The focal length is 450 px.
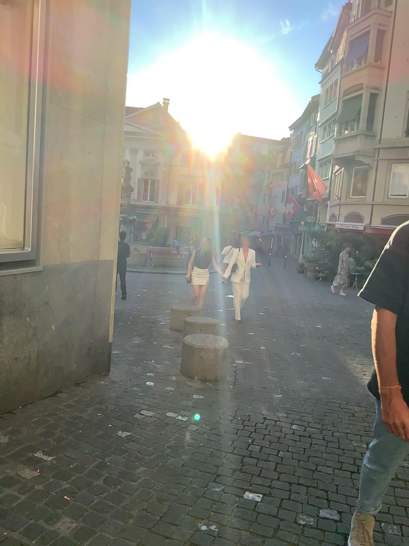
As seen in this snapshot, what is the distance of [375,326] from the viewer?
170cm

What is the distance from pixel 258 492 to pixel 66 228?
2.39 metres

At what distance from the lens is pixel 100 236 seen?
414cm

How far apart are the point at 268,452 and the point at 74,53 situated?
324 cm

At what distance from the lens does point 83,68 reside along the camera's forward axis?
141 inches

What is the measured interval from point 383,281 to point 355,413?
2.55 m

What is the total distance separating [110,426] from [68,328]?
3.36 ft

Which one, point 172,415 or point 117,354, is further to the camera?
point 117,354

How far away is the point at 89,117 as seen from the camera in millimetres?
3721

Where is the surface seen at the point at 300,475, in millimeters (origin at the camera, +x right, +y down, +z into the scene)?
(586, 1264, 2752)

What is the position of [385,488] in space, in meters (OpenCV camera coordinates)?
(0.97, 1.18, 2.43)

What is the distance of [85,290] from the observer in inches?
158

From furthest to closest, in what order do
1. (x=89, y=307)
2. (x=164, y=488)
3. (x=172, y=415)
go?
(x=89, y=307)
(x=172, y=415)
(x=164, y=488)

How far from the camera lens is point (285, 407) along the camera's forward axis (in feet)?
12.8

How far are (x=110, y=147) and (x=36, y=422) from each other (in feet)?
7.82

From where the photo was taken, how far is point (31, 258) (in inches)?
131

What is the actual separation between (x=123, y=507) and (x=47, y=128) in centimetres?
253

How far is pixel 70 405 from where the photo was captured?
338 cm

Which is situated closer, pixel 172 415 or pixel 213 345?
pixel 172 415

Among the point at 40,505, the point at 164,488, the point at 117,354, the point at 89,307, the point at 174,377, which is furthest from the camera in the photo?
the point at 117,354

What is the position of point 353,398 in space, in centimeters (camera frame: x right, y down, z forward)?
(140, 123, 423)

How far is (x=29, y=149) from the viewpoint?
3289 millimetres

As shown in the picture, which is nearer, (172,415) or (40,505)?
(40,505)
